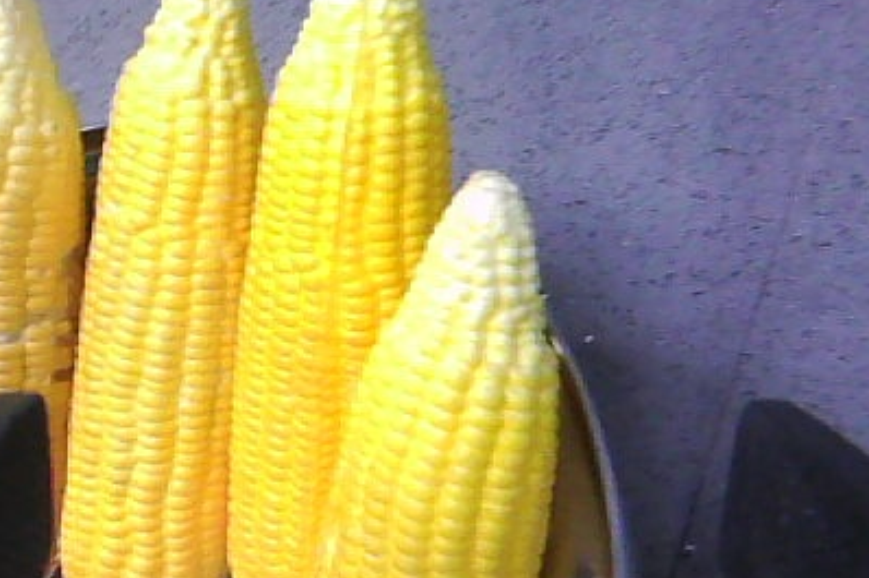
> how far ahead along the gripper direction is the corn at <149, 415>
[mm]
130mm
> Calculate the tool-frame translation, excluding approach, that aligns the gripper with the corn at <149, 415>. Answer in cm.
6.0cm left, then 7.3cm down
